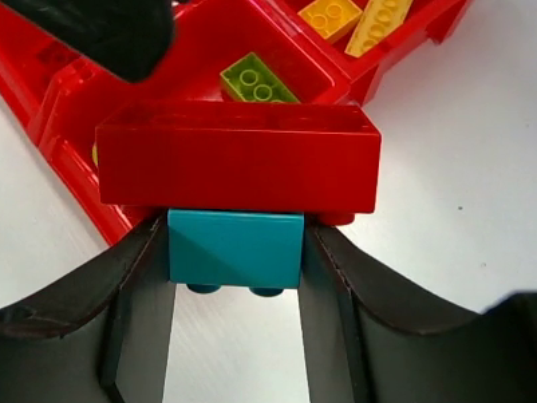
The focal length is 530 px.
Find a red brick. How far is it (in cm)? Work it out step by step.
Pixel: (237, 155)
Edge pixels: (99, 156), (378, 164)
Apparent size = √((378 − 99)² + (164 − 156)²) = 279 px
Actual size ≈ 6.2 cm
Depth = focal length × actual size ÷ apparent size = 530 × 6.2 ÷ 279 = 11.8 cm
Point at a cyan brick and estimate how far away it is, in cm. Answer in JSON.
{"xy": [235, 247], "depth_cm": 12.3}
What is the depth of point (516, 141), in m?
0.393
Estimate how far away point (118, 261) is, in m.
0.100
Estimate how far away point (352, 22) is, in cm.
41.0
